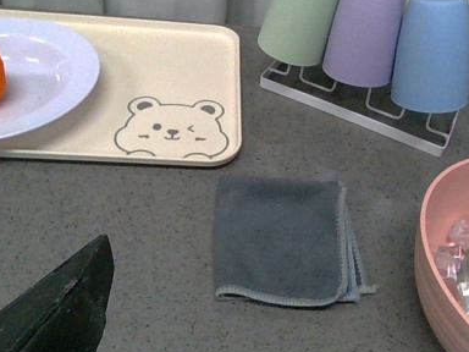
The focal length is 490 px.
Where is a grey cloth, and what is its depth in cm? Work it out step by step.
Pixel: (283, 241)
Edge pixels: (213, 237), (356, 247)
Apparent size = √((356 - 213)² + (247 - 237)²) = 143 px
Actual size ≈ 12.4 cm
Depth = focal length · actual size / apparent size = 490 · 12.4 / 143 = 42.5 cm
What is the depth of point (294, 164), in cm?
50.3
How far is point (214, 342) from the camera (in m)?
0.345
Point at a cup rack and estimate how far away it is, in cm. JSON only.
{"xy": [368, 108], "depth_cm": 57.5}
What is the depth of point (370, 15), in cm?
48.2
